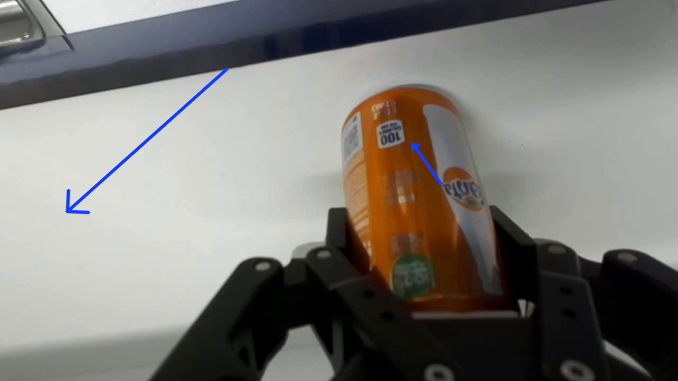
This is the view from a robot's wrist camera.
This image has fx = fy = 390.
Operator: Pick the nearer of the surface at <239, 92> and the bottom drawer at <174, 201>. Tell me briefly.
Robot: The surface at <239, 92>, by the look of it.
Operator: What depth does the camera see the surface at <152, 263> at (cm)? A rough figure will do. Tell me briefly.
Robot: 26 centimeters from the camera.
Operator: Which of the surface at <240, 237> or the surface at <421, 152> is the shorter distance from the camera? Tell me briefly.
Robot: Pretty sure it's the surface at <421, 152>.
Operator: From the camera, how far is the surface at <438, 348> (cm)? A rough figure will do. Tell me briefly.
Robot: About 7 centimeters.
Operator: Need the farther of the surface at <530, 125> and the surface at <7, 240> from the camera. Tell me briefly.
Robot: The surface at <7, 240>, it's more distant.
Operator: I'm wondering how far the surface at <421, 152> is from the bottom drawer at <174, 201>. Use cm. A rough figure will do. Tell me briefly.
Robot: Approximately 15 centimeters.
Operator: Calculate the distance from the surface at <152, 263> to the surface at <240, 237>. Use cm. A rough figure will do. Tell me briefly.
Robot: Close to 7 centimeters.
